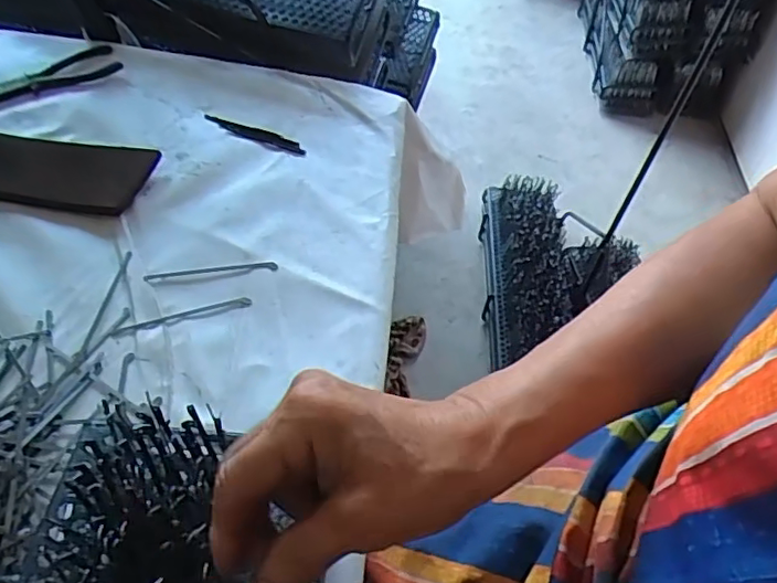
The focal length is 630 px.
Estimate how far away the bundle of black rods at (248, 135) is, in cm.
67.4
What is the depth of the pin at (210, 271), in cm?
54.3
